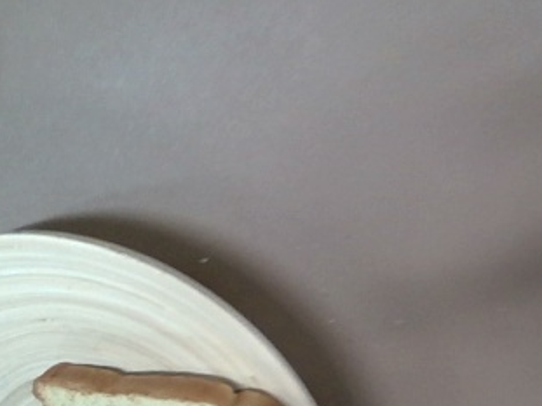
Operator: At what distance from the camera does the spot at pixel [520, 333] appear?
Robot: 314 mm
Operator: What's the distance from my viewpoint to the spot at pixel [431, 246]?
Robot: 318 mm
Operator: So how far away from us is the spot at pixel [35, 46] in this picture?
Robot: 353 mm
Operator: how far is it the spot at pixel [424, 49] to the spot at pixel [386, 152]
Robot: 49 mm
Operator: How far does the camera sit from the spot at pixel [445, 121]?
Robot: 304 mm
